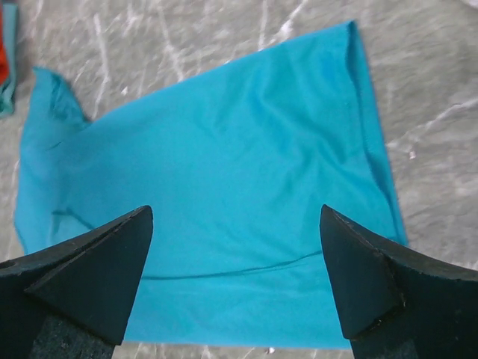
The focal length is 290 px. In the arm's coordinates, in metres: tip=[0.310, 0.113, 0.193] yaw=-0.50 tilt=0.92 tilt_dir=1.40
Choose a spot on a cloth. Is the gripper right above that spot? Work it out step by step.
Cloth: pixel (236, 153)
Spot straight below the gripper: (308, 192)
Offset right in the picture ≈ -0.084 m
Offset up in the picture ≈ 0.043 m
Picture right, in the arm's axes = (cos(yaw), sin(yaw)) = (cos(-0.50), sin(-0.50)) = (0.878, -0.479)
Picture up, in the arm's axes = (-sin(yaw), cos(yaw)) = (0.479, 0.878)
Move = offset right × picture right + offset up × picture up = -0.084 × (0.878, -0.479) + 0.043 × (0.479, 0.878) = (-0.053, 0.078) m
Target = tip + move = (0.310, 0.113) + (-0.053, 0.078) = (0.257, 0.191) m
Distance to move = √((-0.053)² + 0.078²) = 0.094 m
Lined up (within 0.02 m)? 0.094 ≥ 0.02, so no
